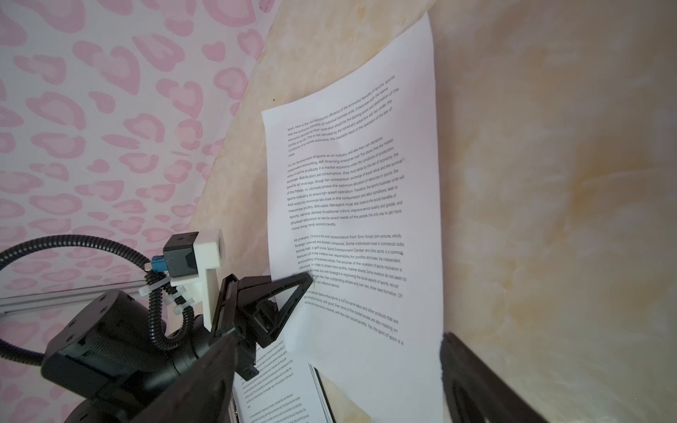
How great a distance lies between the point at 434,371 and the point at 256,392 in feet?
0.968

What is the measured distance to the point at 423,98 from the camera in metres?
0.197

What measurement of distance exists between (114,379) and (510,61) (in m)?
0.404

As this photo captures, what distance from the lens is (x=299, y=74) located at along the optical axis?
0.320 meters

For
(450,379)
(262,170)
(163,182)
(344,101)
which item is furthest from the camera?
(163,182)

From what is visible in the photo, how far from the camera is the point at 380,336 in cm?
21.9

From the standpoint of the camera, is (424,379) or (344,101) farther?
(344,101)

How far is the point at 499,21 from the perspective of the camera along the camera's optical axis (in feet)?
0.530

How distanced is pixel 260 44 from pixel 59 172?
0.447 m

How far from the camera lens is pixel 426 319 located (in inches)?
7.47

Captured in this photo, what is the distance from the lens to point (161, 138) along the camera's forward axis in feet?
1.576

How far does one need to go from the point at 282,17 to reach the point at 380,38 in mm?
213

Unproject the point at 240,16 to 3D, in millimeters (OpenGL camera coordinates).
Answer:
(-154, 296, -382)

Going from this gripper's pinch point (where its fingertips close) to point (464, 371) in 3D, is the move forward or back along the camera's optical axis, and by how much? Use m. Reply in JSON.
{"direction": "back", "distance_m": 0.019}

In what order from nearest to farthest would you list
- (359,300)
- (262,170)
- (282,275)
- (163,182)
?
(359,300) < (282,275) < (262,170) < (163,182)

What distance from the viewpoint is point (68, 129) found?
406mm

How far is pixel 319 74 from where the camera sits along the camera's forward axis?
0.955ft

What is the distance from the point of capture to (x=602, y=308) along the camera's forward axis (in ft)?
0.411

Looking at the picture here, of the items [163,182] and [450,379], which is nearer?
[450,379]

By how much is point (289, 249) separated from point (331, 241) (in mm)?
81

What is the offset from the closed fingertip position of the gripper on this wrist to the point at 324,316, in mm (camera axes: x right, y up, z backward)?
(-12, -61, -176)

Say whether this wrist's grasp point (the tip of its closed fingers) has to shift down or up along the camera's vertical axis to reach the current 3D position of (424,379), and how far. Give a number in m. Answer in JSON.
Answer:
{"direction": "down", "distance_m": 0.075}

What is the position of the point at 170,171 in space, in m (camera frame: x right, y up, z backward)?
(-0.384, 0.087, -0.548)

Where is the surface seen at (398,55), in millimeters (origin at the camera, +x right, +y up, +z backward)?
(56, 133, -215)

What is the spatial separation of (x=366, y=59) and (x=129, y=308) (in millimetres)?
323

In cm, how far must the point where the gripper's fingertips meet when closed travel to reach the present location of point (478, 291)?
12.3

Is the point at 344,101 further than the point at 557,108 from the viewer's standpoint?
Yes
